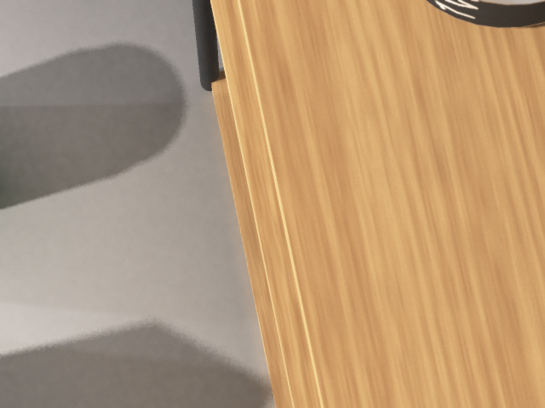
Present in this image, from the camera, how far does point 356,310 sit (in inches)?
29.31

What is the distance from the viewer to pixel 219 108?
1.264 meters

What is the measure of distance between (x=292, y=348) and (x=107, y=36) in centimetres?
35.7

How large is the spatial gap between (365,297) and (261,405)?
507 millimetres

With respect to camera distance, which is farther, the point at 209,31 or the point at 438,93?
the point at 209,31

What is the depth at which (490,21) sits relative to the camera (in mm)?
756

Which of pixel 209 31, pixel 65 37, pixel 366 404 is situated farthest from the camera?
pixel 65 37

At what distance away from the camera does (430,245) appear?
2.459ft

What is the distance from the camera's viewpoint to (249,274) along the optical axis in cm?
124.6

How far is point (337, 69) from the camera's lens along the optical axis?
2.502 feet

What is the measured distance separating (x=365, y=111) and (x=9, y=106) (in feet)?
1.815

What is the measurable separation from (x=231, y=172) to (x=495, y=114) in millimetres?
506

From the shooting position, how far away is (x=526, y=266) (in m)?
0.748

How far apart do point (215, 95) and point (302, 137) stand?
51.1cm

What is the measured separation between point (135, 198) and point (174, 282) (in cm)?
5.3

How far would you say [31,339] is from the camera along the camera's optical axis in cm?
125.3

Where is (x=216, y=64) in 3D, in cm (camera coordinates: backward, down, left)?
(-123.9, -7.7, 3.1)

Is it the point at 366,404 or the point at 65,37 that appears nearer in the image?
the point at 366,404

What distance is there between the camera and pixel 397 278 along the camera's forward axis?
2.450 feet

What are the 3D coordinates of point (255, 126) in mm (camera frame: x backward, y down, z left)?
(-1010, -35, 8)

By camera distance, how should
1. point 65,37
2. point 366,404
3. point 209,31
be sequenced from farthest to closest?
point 65,37 → point 209,31 → point 366,404

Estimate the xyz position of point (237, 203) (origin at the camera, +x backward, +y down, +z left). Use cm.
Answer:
(-125.2, 0.0, 2.0)

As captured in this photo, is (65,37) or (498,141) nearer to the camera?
(498,141)
